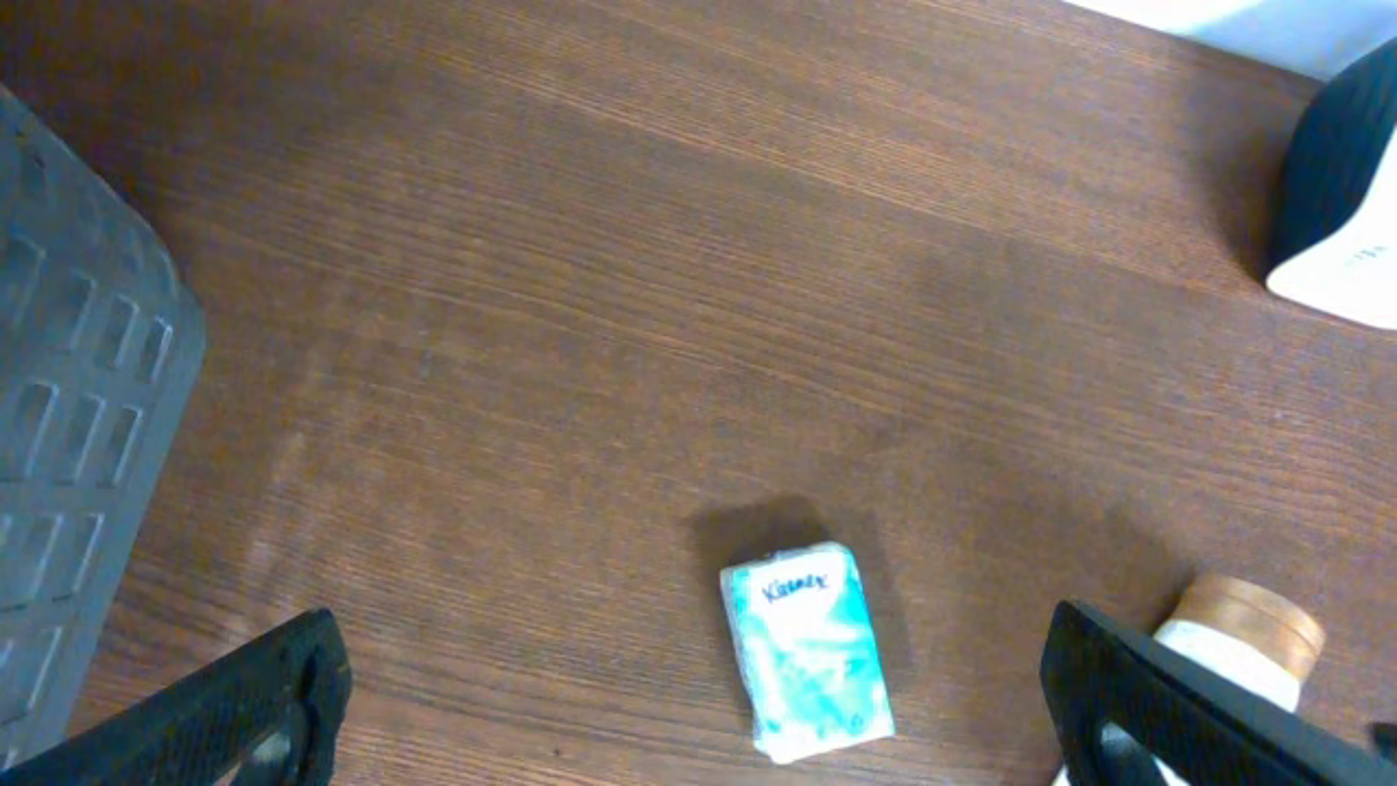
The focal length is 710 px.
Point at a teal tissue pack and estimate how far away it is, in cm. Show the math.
Pixel: (793, 592)
Endpoints: (741, 667), (873, 638)
Size in pixels = √((873 − 741)² + (667 − 638)²) = 135 px
True size ≈ 5.3 cm
Distance = focal length × true size ÷ size in pixels = 710 × 5.3 ÷ 135 = 27.9 cm
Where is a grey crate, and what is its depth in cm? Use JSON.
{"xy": [99, 313], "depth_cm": 21.3}
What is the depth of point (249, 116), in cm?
32.1
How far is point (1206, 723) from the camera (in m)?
0.065
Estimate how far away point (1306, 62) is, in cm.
39.2
